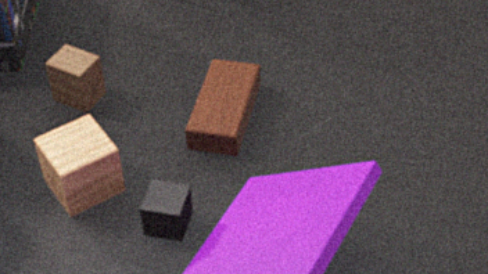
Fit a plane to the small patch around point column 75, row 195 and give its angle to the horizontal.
90°

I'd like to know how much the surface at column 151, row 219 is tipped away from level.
90°

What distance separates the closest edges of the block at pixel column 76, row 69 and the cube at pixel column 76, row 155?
38 mm

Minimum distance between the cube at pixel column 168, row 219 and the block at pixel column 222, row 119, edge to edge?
44 mm

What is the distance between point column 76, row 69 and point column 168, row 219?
122 mm

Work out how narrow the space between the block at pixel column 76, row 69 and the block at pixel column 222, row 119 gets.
63 mm

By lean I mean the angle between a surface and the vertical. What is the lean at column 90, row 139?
90°

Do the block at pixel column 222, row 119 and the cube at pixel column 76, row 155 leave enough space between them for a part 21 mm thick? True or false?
True

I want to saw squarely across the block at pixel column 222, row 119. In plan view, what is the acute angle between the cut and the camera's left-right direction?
15°

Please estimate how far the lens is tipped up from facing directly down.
45°

